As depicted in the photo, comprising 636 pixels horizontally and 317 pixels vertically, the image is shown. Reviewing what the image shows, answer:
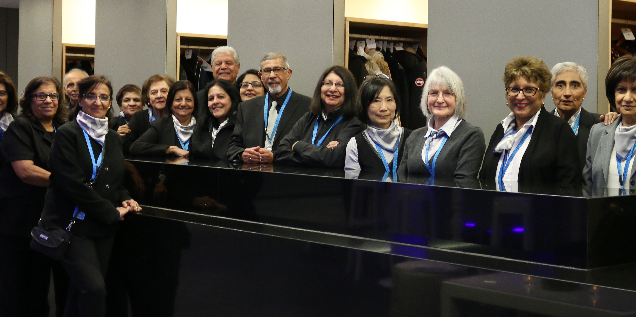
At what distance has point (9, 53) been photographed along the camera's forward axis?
15528 mm

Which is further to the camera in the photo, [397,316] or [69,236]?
[69,236]

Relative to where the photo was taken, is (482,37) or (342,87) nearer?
(342,87)

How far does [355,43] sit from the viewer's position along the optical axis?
7360mm

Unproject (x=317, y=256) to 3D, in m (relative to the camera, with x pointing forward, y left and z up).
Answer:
(2.89, 0.00, -0.38)

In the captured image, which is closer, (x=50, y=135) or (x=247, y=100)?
(x=50, y=135)

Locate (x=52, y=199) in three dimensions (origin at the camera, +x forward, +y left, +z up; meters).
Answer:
(3.55, 1.24, -0.19)

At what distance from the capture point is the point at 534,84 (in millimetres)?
3116

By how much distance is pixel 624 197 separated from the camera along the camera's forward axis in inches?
92.7

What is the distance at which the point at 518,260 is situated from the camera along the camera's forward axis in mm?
2441

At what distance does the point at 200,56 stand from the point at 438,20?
487 cm

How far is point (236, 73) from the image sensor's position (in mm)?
5642

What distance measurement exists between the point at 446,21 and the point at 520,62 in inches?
92.8

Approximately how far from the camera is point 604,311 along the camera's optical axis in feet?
6.69

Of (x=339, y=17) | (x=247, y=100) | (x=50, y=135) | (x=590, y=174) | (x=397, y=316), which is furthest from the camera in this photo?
(x=339, y=17)

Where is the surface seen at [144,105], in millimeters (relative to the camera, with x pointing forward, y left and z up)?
(6405, 1472, 450)

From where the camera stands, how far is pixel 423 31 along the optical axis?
300 inches

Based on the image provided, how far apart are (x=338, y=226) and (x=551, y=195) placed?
37.0 inches

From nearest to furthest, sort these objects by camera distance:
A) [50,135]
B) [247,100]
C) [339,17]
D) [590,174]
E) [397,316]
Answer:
[397,316] < [590,174] < [50,135] < [247,100] < [339,17]

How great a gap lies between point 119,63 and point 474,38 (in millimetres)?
4890

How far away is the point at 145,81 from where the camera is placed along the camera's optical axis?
6184mm

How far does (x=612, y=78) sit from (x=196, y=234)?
195 centimetres

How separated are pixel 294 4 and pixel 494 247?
458 cm
